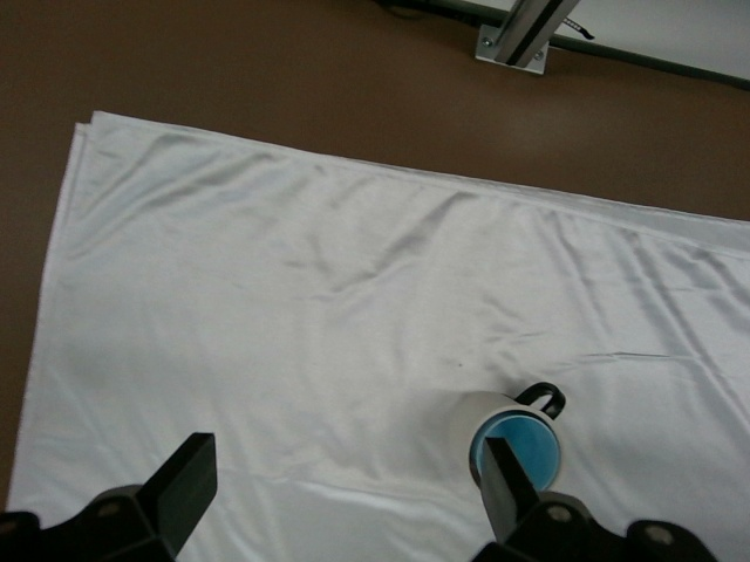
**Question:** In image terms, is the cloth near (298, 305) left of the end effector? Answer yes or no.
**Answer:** yes

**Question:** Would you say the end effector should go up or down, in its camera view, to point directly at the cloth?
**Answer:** up

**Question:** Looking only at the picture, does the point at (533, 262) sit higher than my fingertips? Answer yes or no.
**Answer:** yes

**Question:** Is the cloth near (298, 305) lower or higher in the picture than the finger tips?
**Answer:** higher

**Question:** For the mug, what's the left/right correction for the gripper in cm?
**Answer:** 10.9 to the right

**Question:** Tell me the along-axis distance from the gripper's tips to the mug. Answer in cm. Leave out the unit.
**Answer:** 24.9

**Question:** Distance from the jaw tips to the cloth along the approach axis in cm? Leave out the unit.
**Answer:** 32.1

